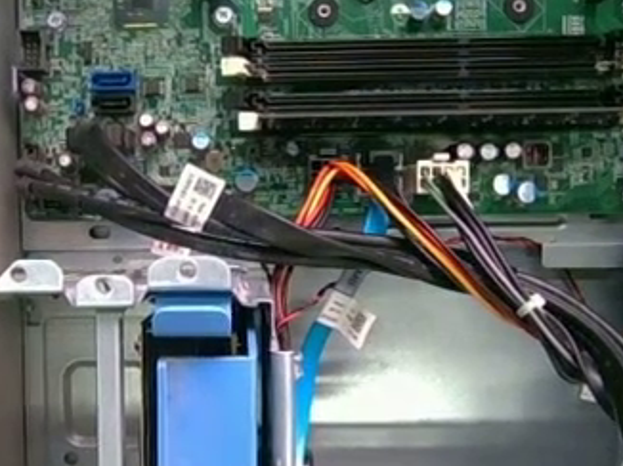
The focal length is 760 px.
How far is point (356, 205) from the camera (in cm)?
28.7
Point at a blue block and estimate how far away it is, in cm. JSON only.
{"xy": [207, 394], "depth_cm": 15.9}
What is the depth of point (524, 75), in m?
0.28
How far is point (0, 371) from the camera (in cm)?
28.5
